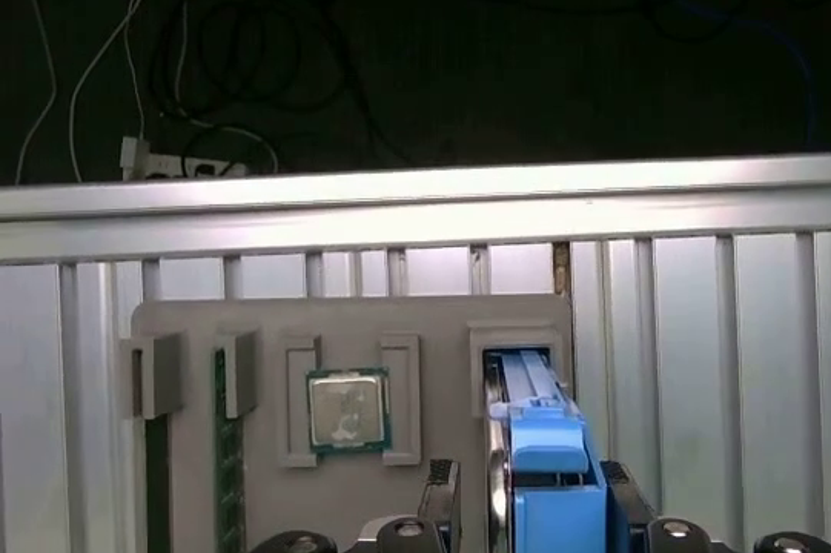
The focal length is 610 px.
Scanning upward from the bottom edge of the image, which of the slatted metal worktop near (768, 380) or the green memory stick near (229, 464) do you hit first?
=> The green memory stick
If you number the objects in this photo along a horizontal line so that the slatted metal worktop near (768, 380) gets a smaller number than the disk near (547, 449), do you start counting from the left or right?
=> Right
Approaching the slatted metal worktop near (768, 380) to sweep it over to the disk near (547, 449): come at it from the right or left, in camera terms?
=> Right
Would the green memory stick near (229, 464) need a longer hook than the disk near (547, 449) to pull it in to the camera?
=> Yes
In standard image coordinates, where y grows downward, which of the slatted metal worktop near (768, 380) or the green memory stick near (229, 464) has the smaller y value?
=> The slatted metal worktop
